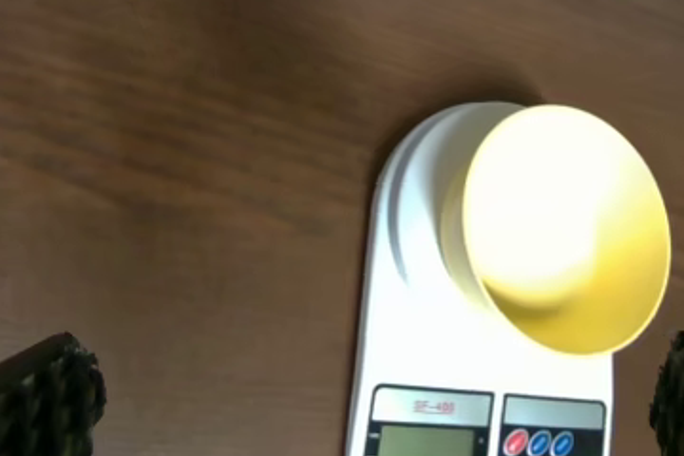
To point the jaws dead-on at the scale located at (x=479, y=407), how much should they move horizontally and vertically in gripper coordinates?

Move 5 cm right and 18 cm down.

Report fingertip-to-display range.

Close to 23 cm.

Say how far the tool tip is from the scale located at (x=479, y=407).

The fingertips are 24 cm from the scale.

